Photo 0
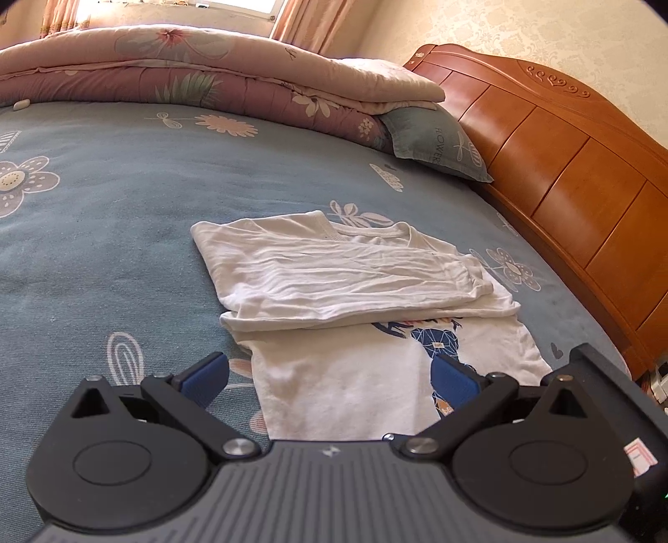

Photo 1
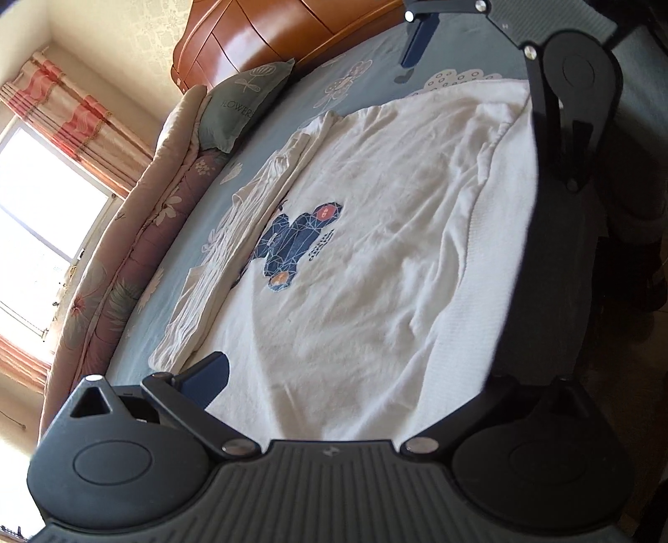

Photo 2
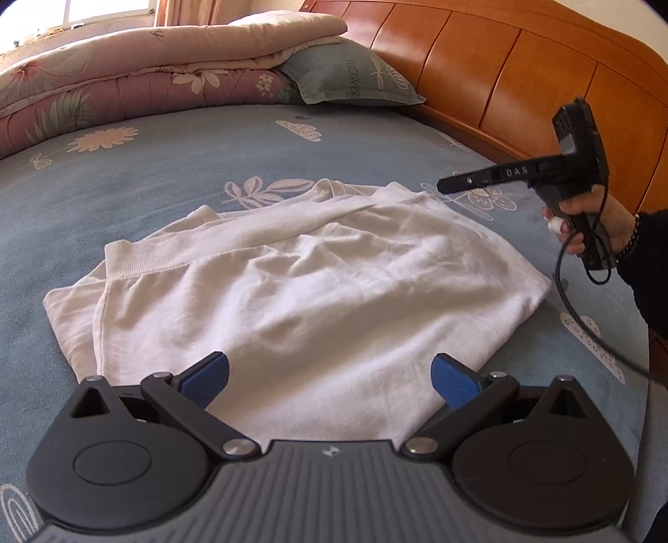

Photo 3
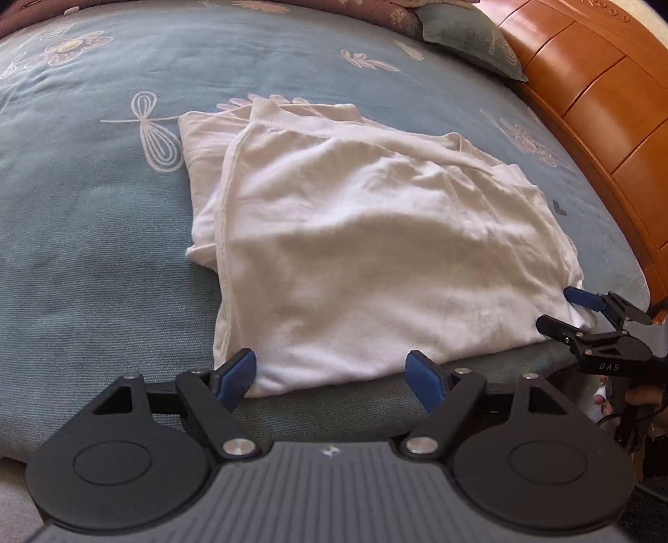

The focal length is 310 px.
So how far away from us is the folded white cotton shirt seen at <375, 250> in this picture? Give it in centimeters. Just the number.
20.9

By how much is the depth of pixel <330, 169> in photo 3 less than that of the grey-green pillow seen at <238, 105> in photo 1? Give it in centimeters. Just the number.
63.8

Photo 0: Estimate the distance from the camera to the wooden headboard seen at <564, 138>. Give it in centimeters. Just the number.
77.3

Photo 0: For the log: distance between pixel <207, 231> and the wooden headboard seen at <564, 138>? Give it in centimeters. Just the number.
115.0

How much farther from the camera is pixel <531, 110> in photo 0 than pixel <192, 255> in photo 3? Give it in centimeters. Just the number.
70.6

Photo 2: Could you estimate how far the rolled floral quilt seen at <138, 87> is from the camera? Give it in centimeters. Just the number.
50.2

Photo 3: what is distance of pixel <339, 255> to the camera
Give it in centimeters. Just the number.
19.9

